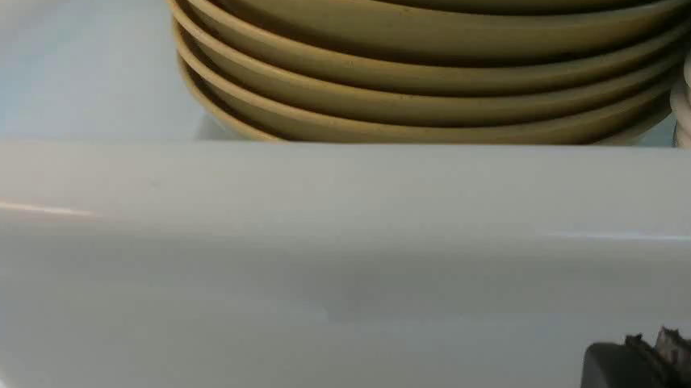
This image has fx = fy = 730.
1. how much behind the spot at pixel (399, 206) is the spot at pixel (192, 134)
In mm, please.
239
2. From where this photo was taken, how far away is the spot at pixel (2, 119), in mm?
251
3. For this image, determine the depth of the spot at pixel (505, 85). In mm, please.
228
